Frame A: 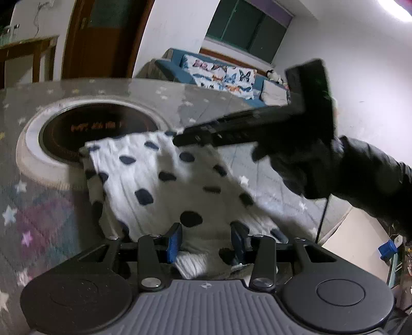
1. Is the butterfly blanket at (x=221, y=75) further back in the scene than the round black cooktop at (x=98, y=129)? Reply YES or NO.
YES.
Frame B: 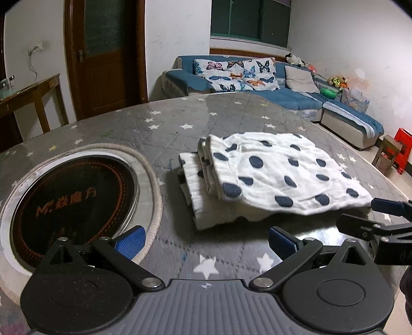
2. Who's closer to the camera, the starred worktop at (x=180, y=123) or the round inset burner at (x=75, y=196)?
The round inset burner.
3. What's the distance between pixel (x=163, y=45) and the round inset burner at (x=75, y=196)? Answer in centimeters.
Roughly 209.4 cm.
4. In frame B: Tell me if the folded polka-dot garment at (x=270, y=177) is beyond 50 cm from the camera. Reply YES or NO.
NO.
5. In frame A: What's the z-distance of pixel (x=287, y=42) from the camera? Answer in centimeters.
Roughly 286.4 cm.
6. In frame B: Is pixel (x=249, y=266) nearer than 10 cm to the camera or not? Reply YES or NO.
NO.
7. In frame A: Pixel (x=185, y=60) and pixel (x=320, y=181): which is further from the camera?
Pixel (x=185, y=60).
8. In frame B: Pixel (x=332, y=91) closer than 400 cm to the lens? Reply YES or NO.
YES.
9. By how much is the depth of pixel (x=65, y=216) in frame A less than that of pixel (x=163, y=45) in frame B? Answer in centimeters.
150.2 cm.
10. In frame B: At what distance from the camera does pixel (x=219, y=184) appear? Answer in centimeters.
Roughly 18.5 cm.
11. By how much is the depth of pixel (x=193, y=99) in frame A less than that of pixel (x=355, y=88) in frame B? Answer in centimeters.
148.4 cm.
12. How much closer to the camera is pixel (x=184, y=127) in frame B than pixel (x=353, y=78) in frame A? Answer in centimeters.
169.6 cm.
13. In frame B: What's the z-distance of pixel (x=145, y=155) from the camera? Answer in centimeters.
Roughly 30.3 cm.
